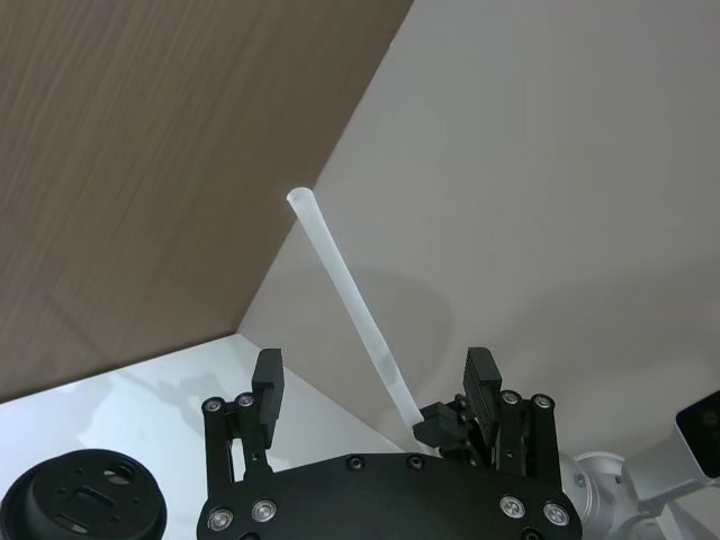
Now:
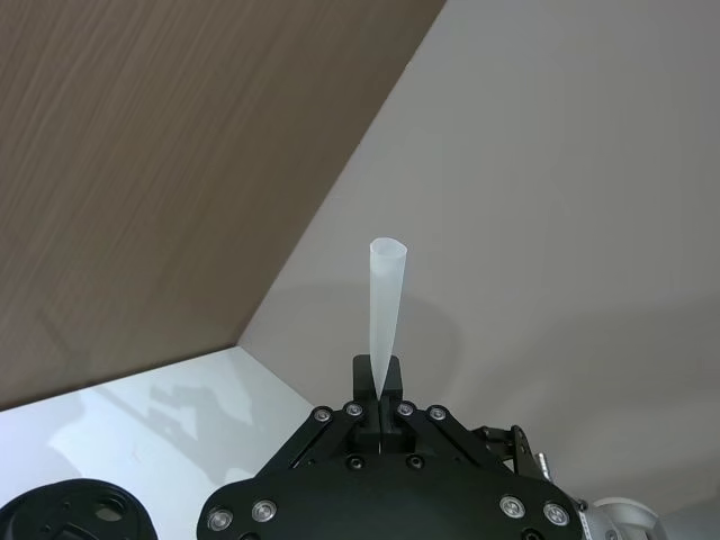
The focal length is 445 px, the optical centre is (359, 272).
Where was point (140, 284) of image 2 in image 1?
[136, 275]
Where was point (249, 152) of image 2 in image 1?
[232, 143]
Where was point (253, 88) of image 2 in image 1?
[232, 81]
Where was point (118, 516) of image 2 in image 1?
[127, 481]
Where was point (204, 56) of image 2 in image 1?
[180, 53]
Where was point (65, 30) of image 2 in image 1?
[46, 37]
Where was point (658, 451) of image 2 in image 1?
[645, 410]
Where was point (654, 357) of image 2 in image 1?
[637, 320]
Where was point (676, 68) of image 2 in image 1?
[646, 36]
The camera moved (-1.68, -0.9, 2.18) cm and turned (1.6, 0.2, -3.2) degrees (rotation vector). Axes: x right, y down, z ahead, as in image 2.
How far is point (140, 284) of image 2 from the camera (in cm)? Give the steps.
Same point in image 1: (136, 275)
Lens distortion: small
Without the rotation = (136, 275) rotated by (-1.6, -0.2, 3.2) degrees = (134, 275)
Shift in y = 275 - 284 = -9 px, too small to triangulate
Depth ≈ 46.8 cm
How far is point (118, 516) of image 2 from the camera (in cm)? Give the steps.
Same point in image 1: (127, 481)
Lens distortion: small
Without the rotation = (127, 481) rotated by (-1.6, -0.2, 3.2) degrees = (110, 483)
Shift in y = 483 - 516 = -33 px
Pixels from centre = 483 - 272 = 211 px
Depth = (focal length * move down - pixels from centre * move ahead) / shift = (445 * (-0.9) - 211 * 2.18) / (-33) = (-400.5 - 459.98) / (-33) = -860.48 / (-33) = 26.1 cm
